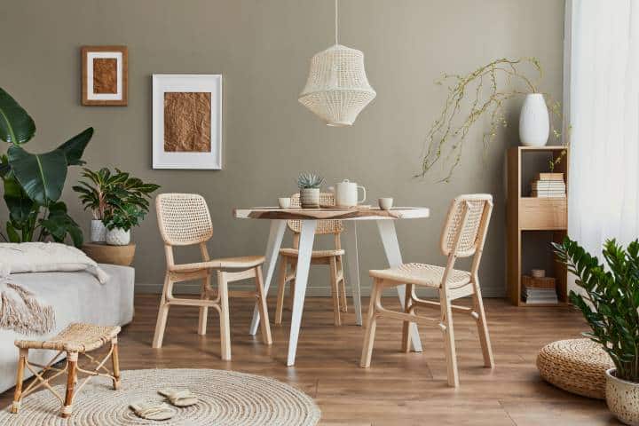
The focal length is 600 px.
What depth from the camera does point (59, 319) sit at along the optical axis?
2.68 metres

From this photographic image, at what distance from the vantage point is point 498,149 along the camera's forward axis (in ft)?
15.0

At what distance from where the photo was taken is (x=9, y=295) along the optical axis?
93.9 inches

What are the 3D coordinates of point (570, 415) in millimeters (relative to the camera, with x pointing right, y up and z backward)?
(896, -725, -2135)

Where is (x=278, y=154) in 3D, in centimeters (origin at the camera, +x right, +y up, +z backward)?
(-32, 45, -466)

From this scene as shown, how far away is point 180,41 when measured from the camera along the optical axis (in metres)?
4.64

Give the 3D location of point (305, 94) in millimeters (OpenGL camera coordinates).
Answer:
(-73, 630, -3176)

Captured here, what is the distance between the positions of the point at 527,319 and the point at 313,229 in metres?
1.75

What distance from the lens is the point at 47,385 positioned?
2057 millimetres

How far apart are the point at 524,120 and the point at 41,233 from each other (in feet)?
11.4

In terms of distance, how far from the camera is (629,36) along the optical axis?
3.37m

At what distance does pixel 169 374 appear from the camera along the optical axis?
259 cm

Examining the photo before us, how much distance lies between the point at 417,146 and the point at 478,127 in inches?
19.3

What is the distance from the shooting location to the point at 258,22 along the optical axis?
4621 millimetres

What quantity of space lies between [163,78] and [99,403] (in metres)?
3.01

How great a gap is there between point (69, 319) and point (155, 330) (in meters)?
0.50

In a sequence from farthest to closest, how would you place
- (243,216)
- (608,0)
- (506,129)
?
(506,129)
(608,0)
(243,216)

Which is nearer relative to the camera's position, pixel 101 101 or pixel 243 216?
pixel 243 216

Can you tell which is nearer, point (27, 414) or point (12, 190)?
point (27, 414)

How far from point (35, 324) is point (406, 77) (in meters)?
3.20

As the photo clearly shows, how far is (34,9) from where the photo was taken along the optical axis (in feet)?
15.4

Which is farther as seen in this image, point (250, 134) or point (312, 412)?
point (250, 134)

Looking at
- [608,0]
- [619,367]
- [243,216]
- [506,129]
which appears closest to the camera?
[619,367]
